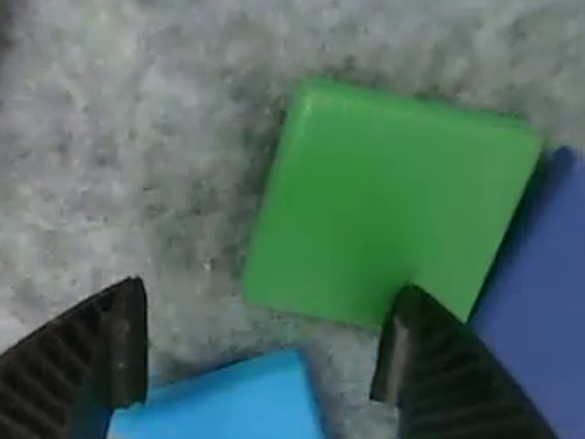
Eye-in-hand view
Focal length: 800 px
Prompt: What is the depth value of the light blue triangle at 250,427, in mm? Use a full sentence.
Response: Seen from the camera, the light blue triangle at 250,427 lies at a depth of 131mm.

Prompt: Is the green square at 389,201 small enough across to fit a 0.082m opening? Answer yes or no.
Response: yes

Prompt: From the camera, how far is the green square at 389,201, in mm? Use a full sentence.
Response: From the viewpoint of this photo, the green square at 389,201 is 113mm away.

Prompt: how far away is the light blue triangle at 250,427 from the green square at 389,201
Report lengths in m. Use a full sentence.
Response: distance from the green square at 389,201 to the light blue triangle at 250,427 is roughly 0.046m

